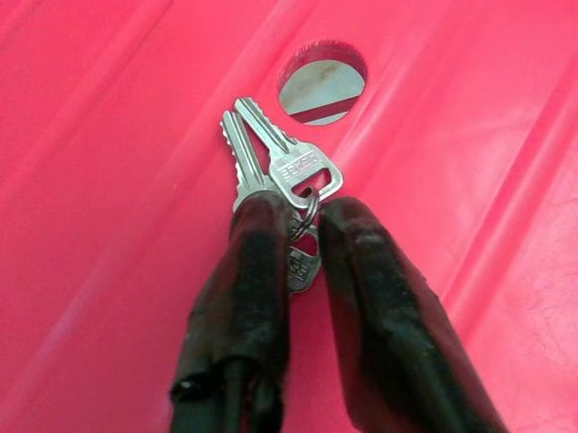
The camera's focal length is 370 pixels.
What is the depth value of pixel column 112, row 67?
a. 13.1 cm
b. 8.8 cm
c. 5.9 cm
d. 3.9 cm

a

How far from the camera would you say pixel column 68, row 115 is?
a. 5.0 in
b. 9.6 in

a

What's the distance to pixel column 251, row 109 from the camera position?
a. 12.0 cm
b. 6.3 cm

a

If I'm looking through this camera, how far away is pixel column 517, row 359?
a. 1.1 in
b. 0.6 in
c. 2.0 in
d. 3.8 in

d

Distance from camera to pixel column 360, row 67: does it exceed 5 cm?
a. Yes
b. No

a

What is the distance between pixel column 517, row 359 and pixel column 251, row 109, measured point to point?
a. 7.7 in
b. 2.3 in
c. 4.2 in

c

